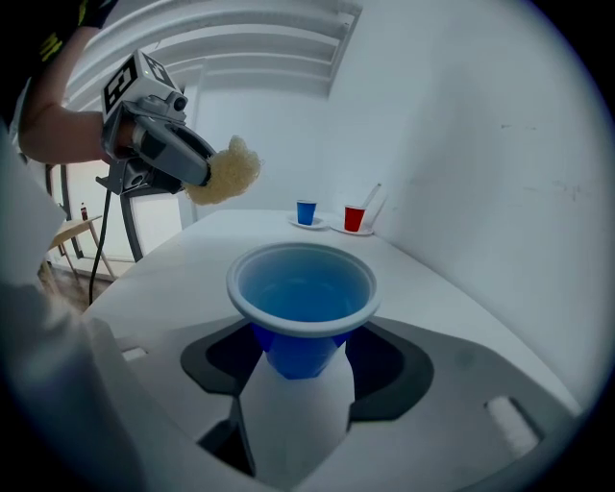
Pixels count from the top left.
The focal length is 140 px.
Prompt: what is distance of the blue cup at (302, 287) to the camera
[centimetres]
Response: 9.6

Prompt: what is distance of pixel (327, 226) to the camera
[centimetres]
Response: 48.0

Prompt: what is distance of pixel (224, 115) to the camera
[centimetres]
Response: 72.8

